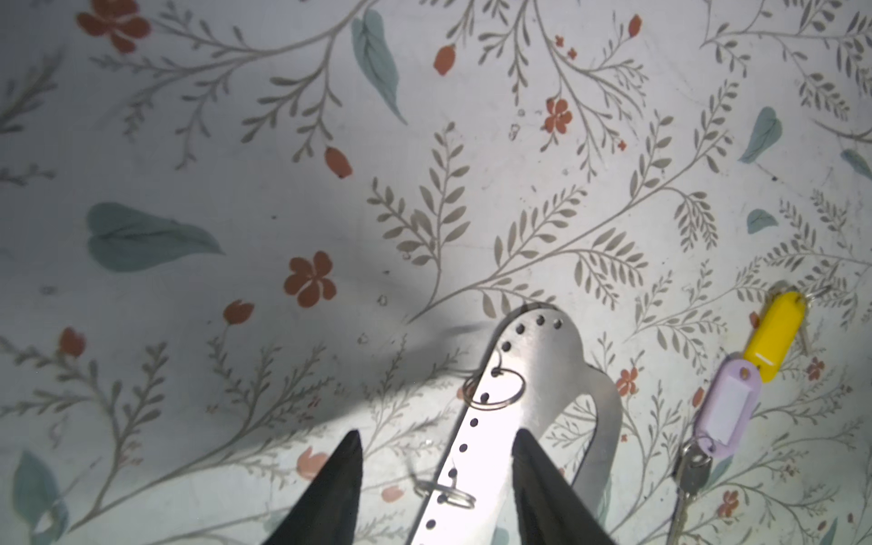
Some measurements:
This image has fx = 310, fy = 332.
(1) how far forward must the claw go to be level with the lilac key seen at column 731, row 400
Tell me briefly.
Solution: 4.8 centimetres from the fingertips.
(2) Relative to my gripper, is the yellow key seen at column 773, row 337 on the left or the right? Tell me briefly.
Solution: Right.
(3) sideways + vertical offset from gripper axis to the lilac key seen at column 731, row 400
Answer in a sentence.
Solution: Go 15.0 centimetres right and 3.6 centimetres down.
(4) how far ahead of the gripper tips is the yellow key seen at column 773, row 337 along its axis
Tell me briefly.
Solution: 6.4 centimetres in the pointing direction.
